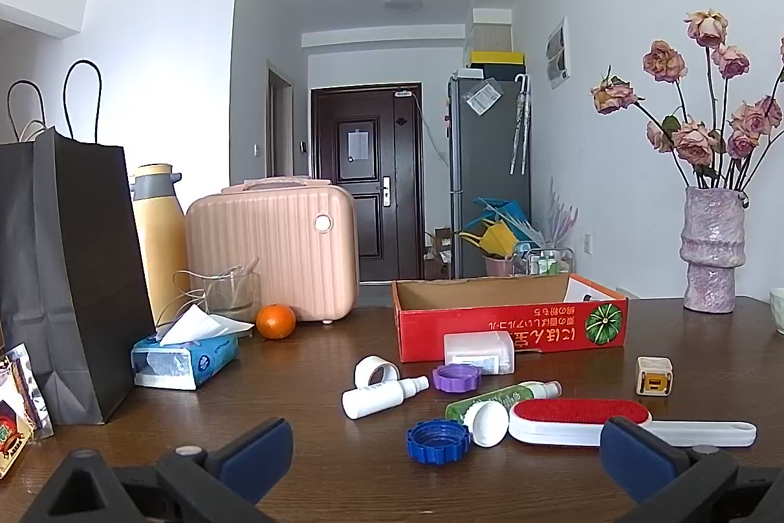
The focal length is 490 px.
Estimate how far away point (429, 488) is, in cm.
35.4
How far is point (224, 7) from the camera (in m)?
2.470
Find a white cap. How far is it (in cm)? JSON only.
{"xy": [484, 418], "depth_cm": 41.8}
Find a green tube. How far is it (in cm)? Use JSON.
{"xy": [520, 391], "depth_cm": 46.0}
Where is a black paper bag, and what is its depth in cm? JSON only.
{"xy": [70, 289], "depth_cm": 38.7}
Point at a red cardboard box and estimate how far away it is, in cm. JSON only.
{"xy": [555, 312], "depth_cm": 63.9}
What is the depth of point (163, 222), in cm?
76.1
